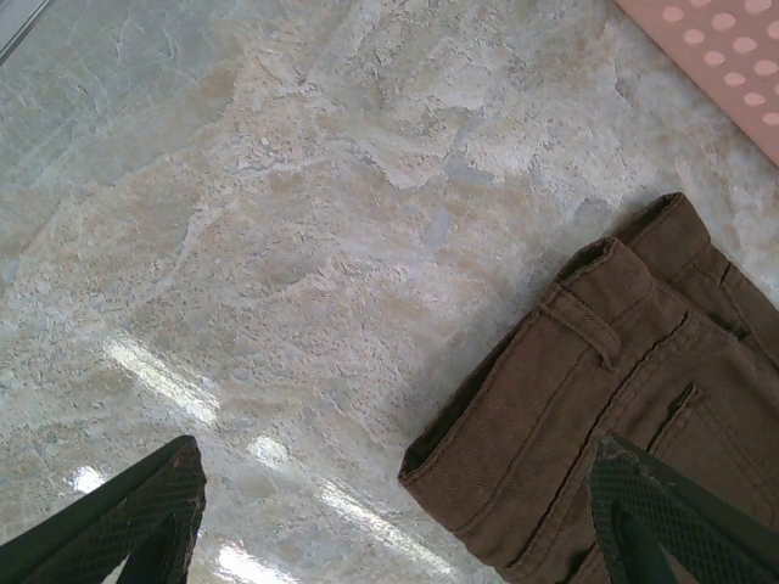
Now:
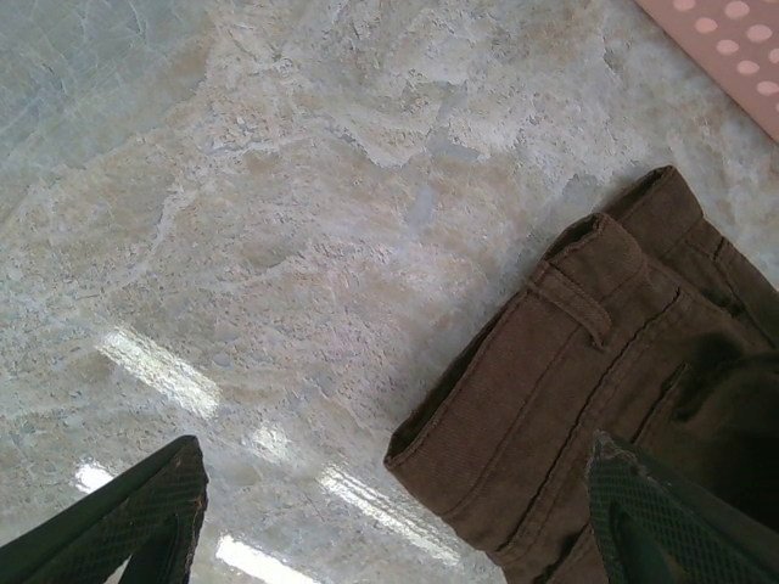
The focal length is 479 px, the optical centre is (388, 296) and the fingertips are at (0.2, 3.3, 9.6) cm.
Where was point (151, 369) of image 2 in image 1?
[172, 381]
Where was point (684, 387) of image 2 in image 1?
[692, 409]
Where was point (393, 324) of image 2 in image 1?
[408, 341]
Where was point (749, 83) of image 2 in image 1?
[755, 113]
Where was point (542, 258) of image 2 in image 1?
[554, 280]
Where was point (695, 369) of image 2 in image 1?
[703, 391]
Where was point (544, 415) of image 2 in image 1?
[555, 434]
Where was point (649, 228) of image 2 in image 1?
[658, 252]
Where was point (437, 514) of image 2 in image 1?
[449, 529]
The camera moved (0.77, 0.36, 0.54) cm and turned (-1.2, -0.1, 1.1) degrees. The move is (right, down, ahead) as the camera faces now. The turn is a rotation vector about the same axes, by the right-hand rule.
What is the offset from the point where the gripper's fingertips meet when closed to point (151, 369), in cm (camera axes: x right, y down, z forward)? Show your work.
Same point in image 1: (172, 381)
Lens distortion: small
Corrected for the turn = (172, 381) rotated by (1.2, 0.1, -1.1) degrees = (175, 375)
Parallax in x = 175 − 151 = 24 px
Pixels from centre = 175 − 388 = -213 px
Depth = (focal length × move right − pixels from centre × move ahead) ÷ parallax = (479 × 0.77 − (-213) × 0.54) ÷ 24 = (368.83 − (-115.02)) ÷ 24 = 483.85 ÷ 24 = 20.2 cm
Right of the camera = (x − centre x) × depth ÷ focal length = (151 − 388) × 20.2 ÷ 479 = -10.0 cm
Down from the camera = (y − centre y) × depth ÷ focal length = (369 − 296) × 20.2 ÷ 479 = 3.1 cm
From the fingertips = (right, down, depth) − fingertips = (-10.0, 3.1, 20.2) − (0.2, 3.3, 9.6) = (-10.2, -0.2, 10.6) cm
Between the fingers? no
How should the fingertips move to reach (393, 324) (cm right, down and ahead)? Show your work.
Same point in image 1: (408, 341)
Lens distortion: small
Corrected for the turn = (408, 341) rotated by (1.2, 0.1, -1.1) degrees = (410, 331)
Parallax in x = 410 − 393 = 17 px
Pixels from centre = 410 − 388 = 22 px
Depth = (focal length × move right − pixels from centre × move ahead) ÷ parallax = (479 × 0.77 − 22 × 0.54) ÷ 17 = (368.83 − 11.88) ÷ 17 = 356.95 ÷ 17 = 21.0 cm
Right of the camera = (x − centre x) × depth ÷ focal length = (393 − 388) × 21.0 ÷ 479 = 0.2 cm
Down from the camera = (y − centre y) × depth ÷ focal length = (324 − 296) × 21.0 ÷ 479 = 1.2 cm
From the fingertips = (right, down, depth) − fingertips = (0.2, 1.2, 21.0) − (0.2, 3.3, 9.6) = (0.0, -2.1, 11.4) cm
Between the fingers? no
